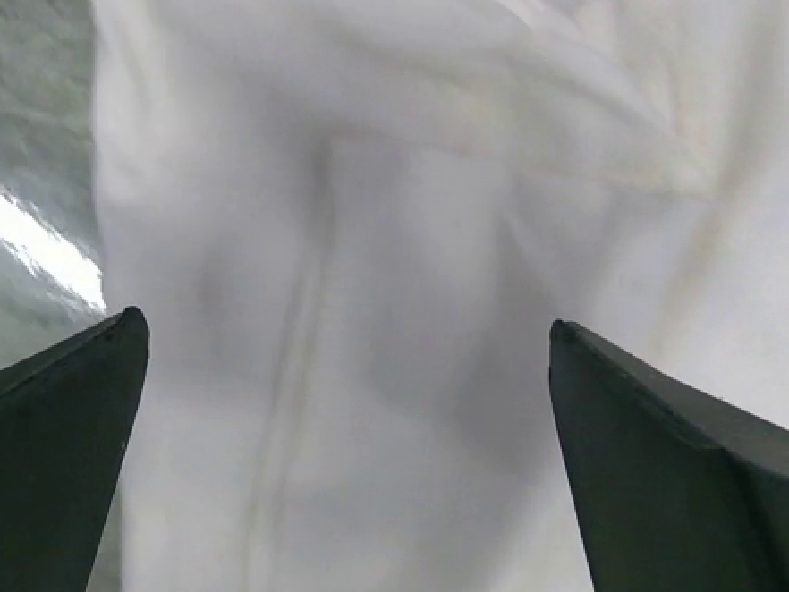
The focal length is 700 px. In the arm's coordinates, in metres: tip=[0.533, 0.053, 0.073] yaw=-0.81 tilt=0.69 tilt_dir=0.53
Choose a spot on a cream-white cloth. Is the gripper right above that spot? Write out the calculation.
Cream-white cloth: pixel (408, 127)
Going straight down, the gripper lands at: (318, 268)
Gap right in the image ≈ 0.026 m
Gap up in the image ≈ 0.040 m
Image right, in the arm's axes = (cos(yaw), sin(yaw)) = (cos(-0.81), sin(-0.81)) = (0.689, -0.724)
Image up, in the arm's axes = (-sin(yaw), cos(yaw)) = (0.724, 0.689)
Move = gap right · image right + gap up · image up = 0.026 · (0.689, -0.724) + 0.040 · (0.724, 0.689) = (0.047, 0.009) m
New position = tip + move = (0.533, 0.053) + (0.047, 0.009) = (0.580, 0.062) m
Length of the move = √(0.047² + 0.009²) = 0.048 m
Lined up (within 0.02 m)? 0.048 ≥ 0.02, so no
